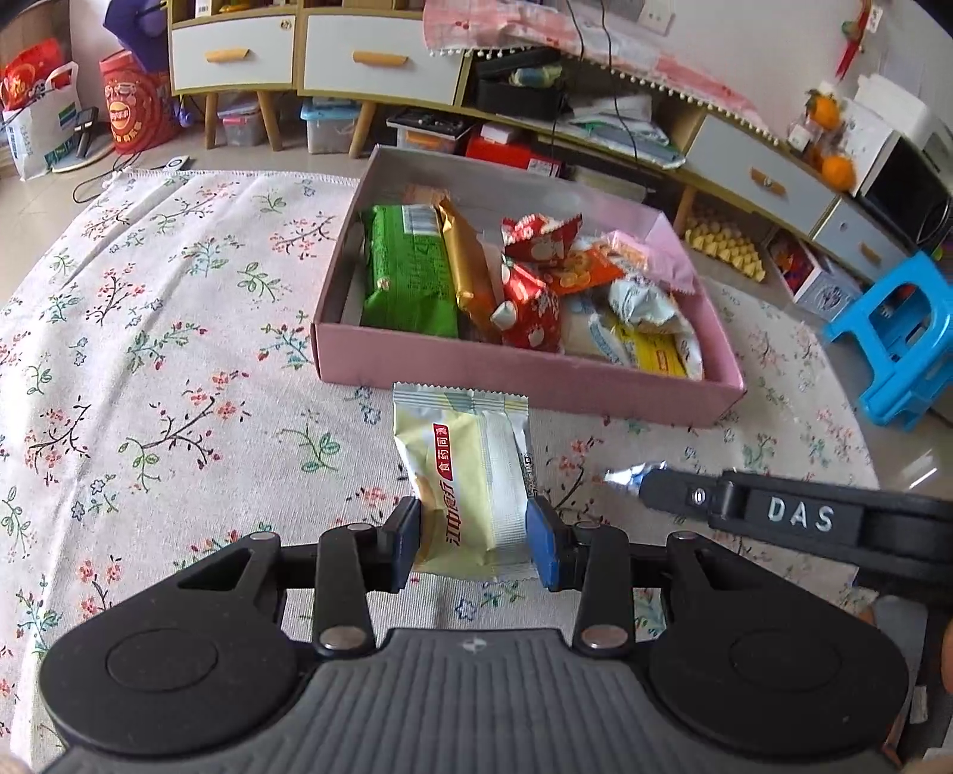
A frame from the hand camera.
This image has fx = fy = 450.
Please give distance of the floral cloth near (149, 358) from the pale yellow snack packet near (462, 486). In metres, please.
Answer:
~0.194 m
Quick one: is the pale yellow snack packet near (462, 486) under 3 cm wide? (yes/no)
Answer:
No
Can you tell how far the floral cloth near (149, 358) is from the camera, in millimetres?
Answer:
~204 mm
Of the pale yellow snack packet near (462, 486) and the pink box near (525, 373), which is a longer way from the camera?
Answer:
The pink box
